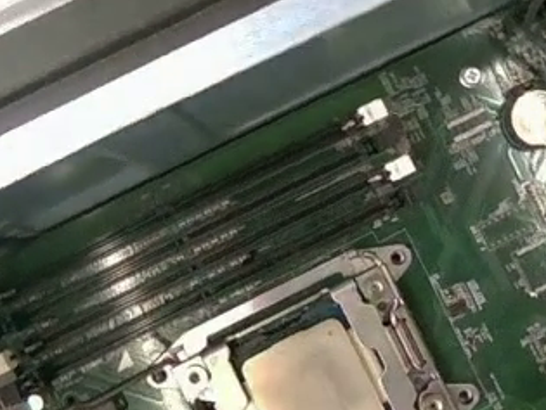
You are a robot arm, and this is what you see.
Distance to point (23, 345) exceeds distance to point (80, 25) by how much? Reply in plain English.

Looks like 14.5 centimeters.

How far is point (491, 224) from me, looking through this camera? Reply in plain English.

I'd estimate 24.2 centimeters.

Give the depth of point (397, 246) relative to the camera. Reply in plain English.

Somewhere near 24.1 centimeters.

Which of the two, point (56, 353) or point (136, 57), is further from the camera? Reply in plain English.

I think point (56, 353).

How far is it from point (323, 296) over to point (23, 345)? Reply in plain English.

Approximately 10.3 centimeters.

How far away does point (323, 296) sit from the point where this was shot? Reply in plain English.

Point (323, 296) sits about 24.0 centimeters away.

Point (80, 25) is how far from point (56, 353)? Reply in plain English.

Best guess: 17.6 centimeters.

